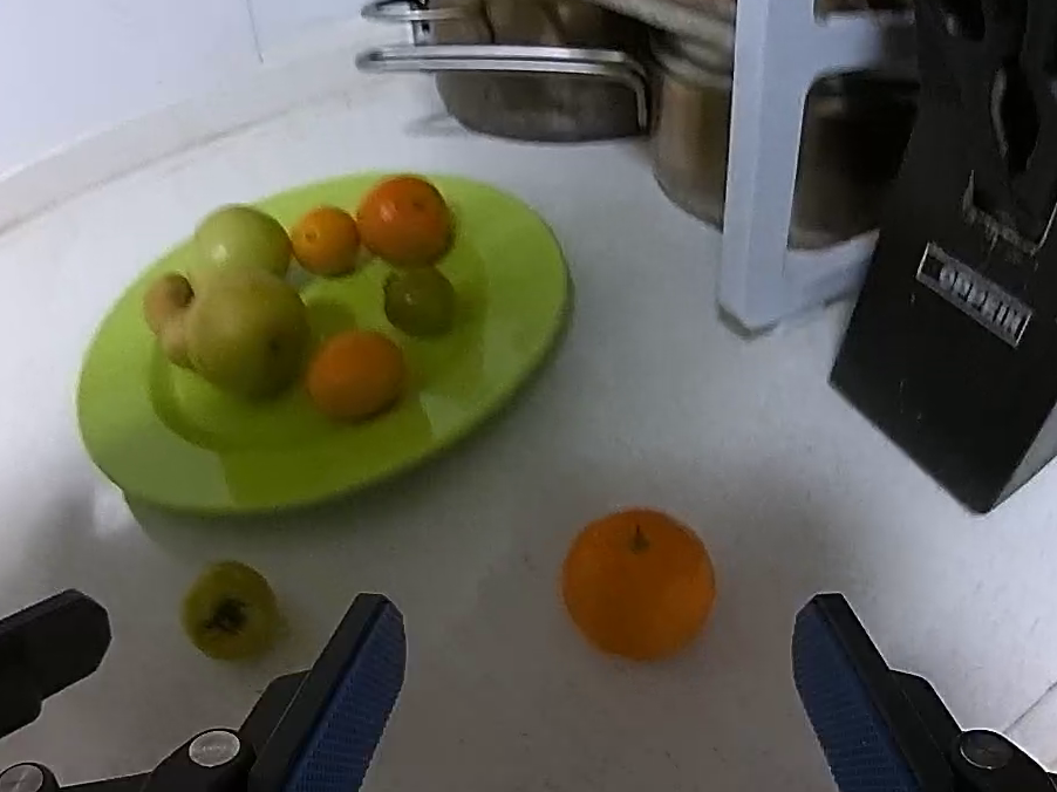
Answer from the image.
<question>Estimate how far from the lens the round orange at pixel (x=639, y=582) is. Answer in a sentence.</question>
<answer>From where the picture was taken, the round orange at pixel (x=639, y=582) is about 7.0 in away.</answer>
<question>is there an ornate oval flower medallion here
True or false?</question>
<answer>False</answer>
